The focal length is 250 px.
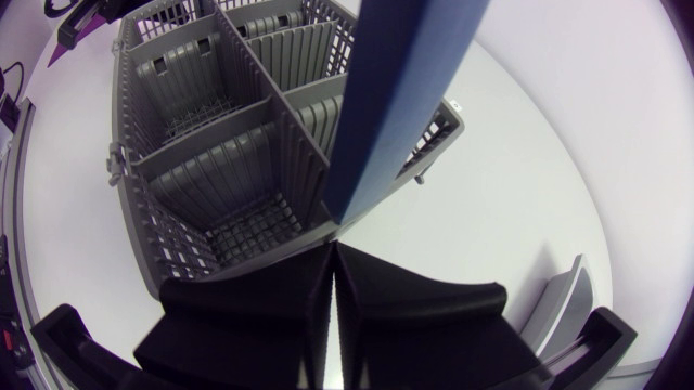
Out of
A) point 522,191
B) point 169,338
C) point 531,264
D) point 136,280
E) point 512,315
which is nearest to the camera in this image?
point 169,338

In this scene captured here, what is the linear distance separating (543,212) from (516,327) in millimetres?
169

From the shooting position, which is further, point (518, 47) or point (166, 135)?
point (518, 47)

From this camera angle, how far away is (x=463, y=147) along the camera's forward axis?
0.267m

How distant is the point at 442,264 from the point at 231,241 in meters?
0.186

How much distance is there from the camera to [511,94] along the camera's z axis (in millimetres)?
357

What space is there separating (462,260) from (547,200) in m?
0.210

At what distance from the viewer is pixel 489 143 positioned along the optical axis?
0.926ft

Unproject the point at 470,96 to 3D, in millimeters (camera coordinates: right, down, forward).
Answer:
(198, -128, 314)

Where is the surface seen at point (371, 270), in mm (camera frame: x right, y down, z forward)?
(9, 24, 64)

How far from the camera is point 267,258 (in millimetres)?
93

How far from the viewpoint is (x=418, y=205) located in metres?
0.223

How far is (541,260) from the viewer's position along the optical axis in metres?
0.228

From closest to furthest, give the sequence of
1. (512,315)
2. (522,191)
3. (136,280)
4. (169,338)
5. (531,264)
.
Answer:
(169,338), (136,280), (512,315), (531,264), (522,191)

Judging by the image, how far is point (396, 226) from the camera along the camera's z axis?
8.28 inches

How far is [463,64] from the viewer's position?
0.353 m

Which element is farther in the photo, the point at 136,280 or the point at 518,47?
the point at 518,47

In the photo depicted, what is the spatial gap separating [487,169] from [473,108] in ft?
0.326

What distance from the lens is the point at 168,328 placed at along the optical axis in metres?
0.032

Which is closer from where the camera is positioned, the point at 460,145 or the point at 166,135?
the point at 166,135

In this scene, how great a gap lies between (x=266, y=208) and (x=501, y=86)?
0.448 m

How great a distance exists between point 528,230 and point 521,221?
1.9 cm

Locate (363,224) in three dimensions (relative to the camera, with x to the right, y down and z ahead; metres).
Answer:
(0.022, 0.036, 0.205)
